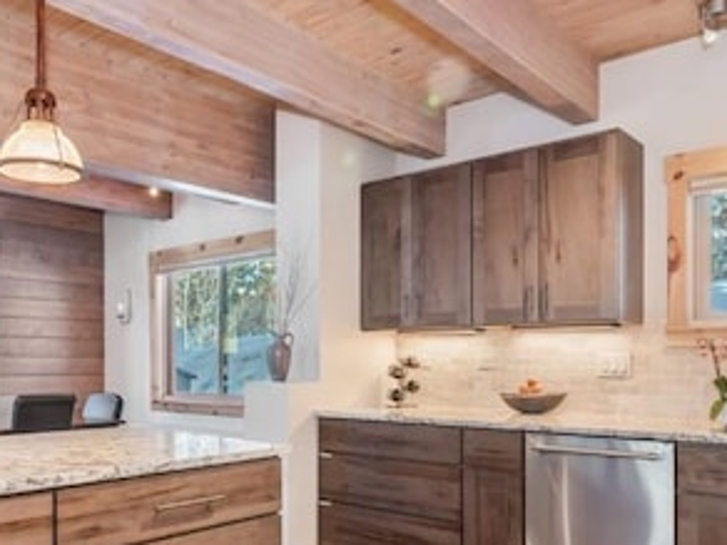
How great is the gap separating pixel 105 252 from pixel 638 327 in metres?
4.63

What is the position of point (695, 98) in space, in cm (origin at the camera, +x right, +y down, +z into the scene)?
(154, -79, 374)

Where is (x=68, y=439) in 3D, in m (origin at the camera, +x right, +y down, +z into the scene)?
(-1.04, 0.58, 2.39)

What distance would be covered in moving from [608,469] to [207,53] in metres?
2.37

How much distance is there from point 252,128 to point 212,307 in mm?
1680

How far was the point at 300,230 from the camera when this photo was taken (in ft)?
13.6

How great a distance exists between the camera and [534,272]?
369 cm

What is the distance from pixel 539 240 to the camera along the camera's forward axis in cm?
370

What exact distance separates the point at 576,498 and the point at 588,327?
3.14 feet

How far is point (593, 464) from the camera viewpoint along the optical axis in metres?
3.07

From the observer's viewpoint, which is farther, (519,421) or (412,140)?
(412,140)

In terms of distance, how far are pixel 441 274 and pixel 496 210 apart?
1.41ft

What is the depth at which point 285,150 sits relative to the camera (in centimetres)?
429

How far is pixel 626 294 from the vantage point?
3.51 m

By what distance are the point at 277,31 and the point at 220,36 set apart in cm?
37

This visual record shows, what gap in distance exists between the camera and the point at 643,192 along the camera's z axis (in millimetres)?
3782

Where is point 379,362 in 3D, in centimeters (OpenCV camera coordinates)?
(8, 56, 440)

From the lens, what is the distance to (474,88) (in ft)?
13.9

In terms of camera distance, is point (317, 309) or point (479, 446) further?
point (317, 309)

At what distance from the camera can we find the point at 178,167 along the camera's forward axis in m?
4.07
